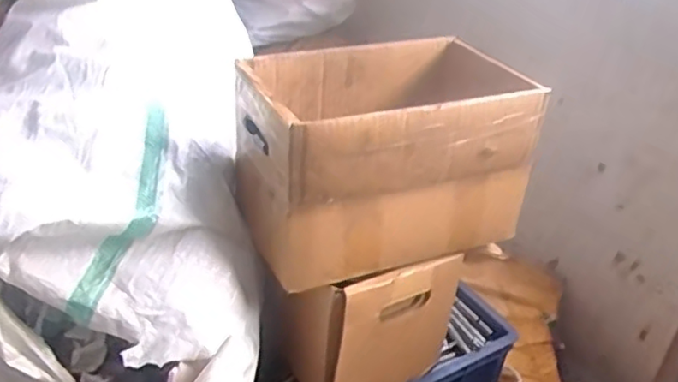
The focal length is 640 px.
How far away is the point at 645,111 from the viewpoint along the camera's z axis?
1.057m

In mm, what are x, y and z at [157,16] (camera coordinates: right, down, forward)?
(-258, -247, 911)

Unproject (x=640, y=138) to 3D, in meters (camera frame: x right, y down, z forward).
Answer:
(0.506, -0.088, 1.076)

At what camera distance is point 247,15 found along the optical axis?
136.7 cm

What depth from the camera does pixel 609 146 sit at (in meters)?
1.123

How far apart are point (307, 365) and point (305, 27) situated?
880 millimetres

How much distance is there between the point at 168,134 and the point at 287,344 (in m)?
0.290

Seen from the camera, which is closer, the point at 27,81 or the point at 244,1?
the point at 27,81

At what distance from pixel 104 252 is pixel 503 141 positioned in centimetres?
43.5

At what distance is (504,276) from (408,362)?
1.472 feet

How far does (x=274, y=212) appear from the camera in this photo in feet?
2.202

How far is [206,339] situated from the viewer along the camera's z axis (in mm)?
652

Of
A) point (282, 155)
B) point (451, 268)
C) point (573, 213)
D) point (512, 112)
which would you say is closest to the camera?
point (282, 155)

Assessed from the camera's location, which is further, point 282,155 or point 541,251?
point 541,251

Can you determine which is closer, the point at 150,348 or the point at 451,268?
the point at 150,348

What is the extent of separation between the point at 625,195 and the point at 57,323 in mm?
932

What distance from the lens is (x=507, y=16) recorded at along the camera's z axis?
4.094 feet

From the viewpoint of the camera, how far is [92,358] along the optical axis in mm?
693

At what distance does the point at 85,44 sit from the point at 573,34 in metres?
0.811

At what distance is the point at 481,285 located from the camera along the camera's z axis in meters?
1.163

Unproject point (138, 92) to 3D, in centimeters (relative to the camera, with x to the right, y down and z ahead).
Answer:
(-22.7, -11.2, 72.7)

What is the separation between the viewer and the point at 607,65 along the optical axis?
1.090m

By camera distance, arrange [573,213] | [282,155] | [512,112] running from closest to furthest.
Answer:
[282,155], [512,112], [573,213]
